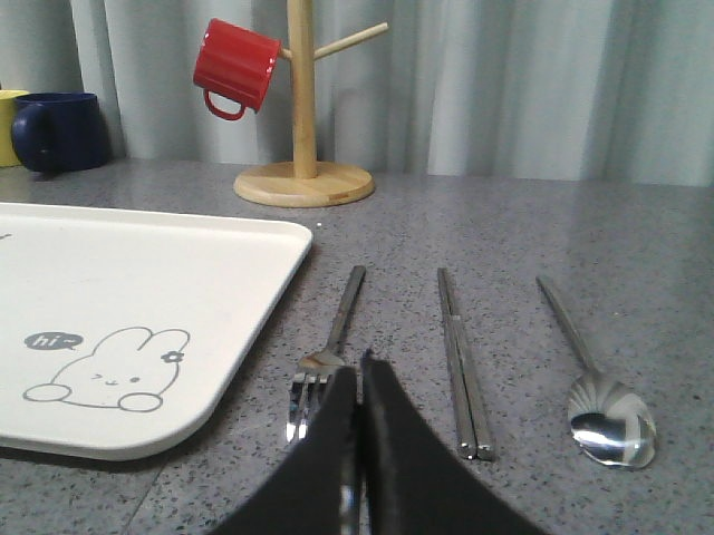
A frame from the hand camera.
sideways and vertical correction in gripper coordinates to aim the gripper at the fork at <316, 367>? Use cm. left 2.2, down 7.1
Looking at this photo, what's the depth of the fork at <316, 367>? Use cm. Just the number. 26.2
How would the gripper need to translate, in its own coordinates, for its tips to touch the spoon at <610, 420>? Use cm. right 10.9, down 8.3, forward 10.5
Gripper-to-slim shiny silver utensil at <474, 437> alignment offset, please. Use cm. right 4.9, down 8.7
